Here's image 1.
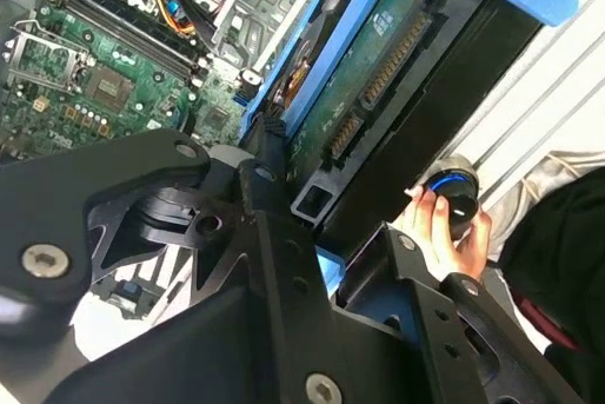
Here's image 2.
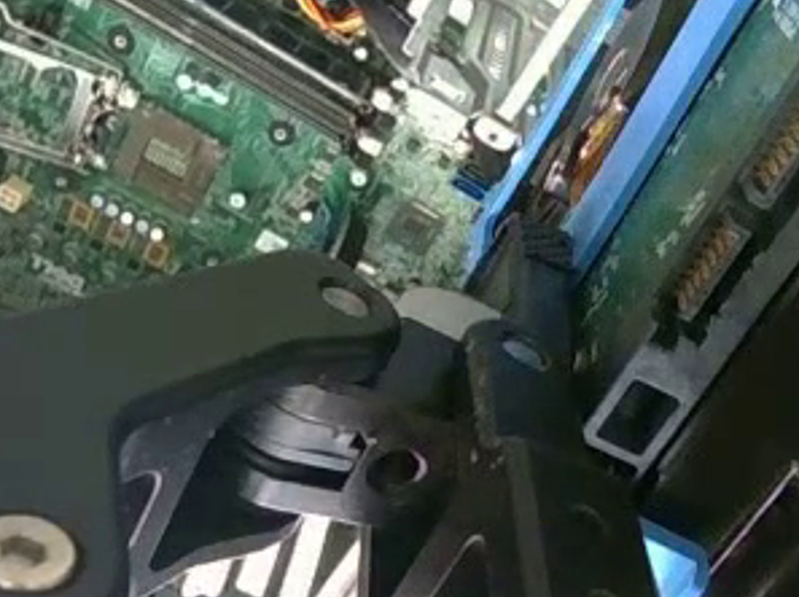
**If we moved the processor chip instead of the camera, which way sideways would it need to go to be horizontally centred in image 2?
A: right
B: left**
A

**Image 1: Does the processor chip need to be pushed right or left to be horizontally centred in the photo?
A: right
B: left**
A

